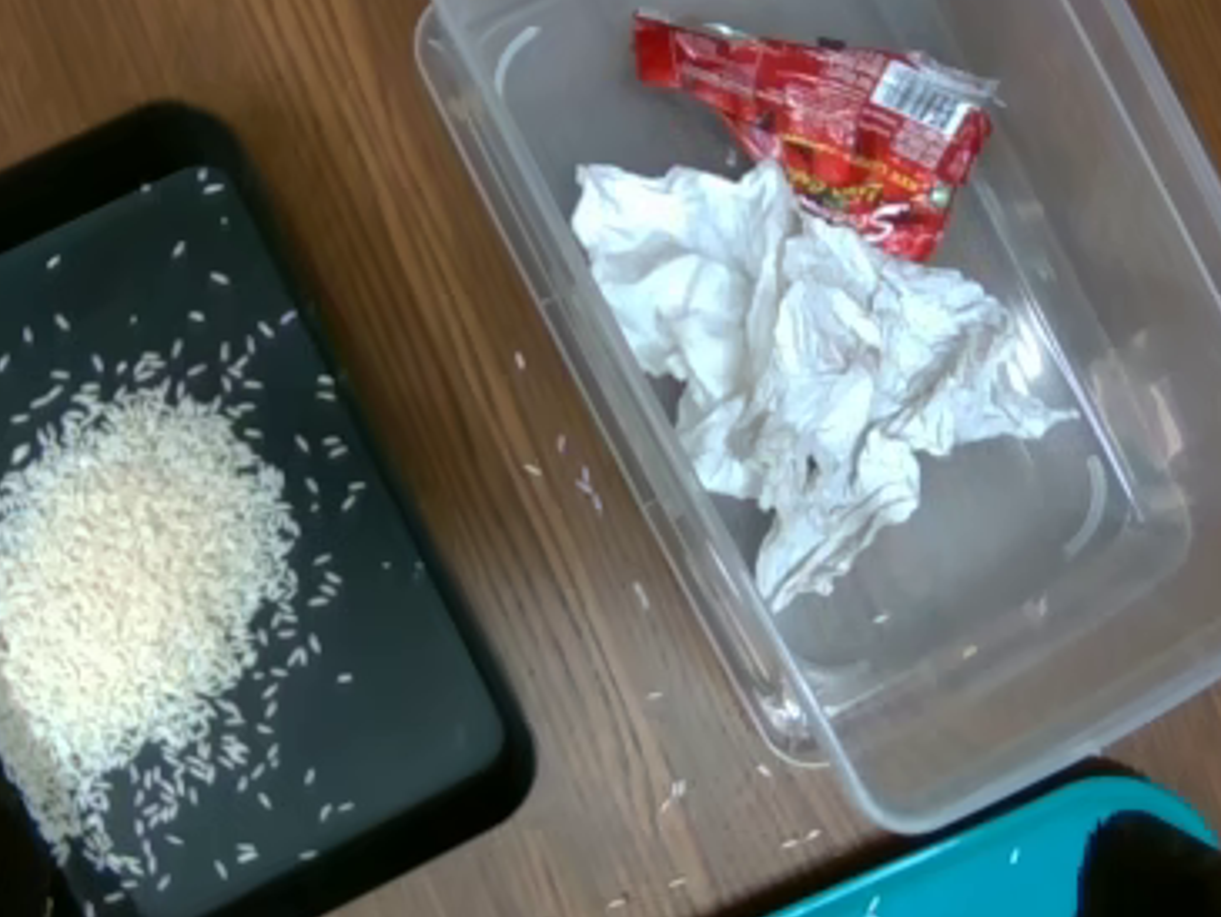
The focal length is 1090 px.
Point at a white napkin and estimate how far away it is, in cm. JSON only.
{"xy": [834, 346], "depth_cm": 38.1}
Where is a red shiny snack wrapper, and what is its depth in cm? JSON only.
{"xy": [871, 122], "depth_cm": 38.7}
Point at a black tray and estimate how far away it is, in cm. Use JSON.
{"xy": [396, 717], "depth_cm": 40.3}
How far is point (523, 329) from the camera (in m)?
0.413
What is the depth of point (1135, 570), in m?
0.425
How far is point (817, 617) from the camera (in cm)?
41.4
